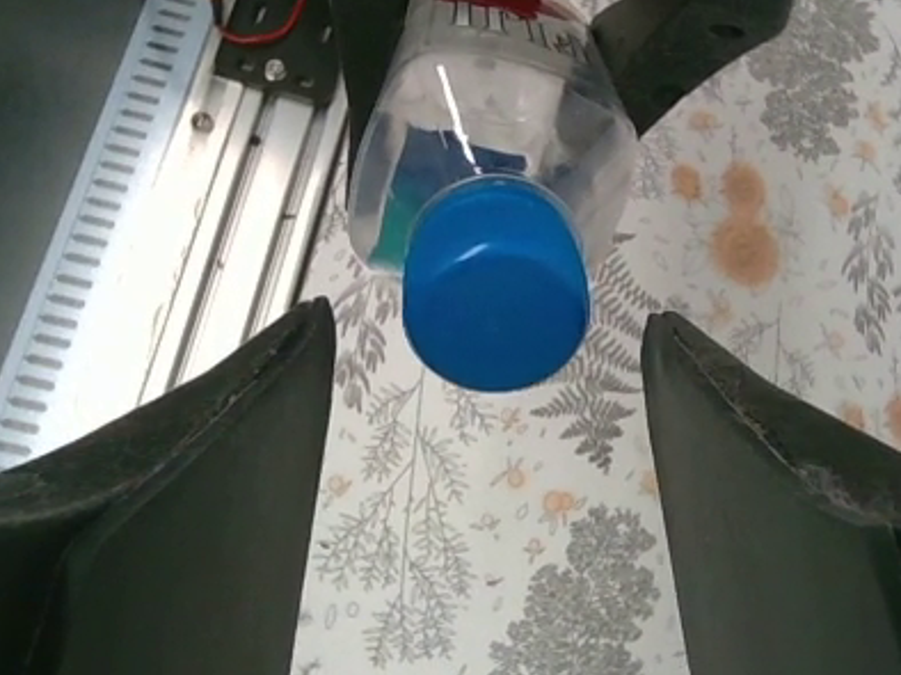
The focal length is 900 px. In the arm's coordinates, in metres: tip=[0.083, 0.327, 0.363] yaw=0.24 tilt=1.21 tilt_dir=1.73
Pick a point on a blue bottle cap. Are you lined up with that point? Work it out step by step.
Blue bottle cap: at (495, 282)
Where the gripper would land, going straight down: (487, 329)
Gap right in the picture ≈ -0.002 m
Gap up in the picture ≈ 0.005 m
Picture right, in the arm's axes = (cos(yaw), sin(yaw)) = (cos(0.24), sin(0.24)) = (0.971, 0.238)
Picture up, in the arm's axes = (-sin(yaw), cos(yaw)) = (-0.238, 0.971)
Move = gap right × picture right + gap up × picture up = -0.002 × (0.971, 0.238) + 0.005 × (-0.238, 0.971) = (-0.003, 0.004) m
New position = tip + move = (0.083, 0.327) + (-0.003, 0.004) = (0.080, 0.331) m
Length of the move = √((-0.003)² + 0.004²) = 0.005 m
Lined up (within 0.02 m)? 0.005 < 0.02, so yes
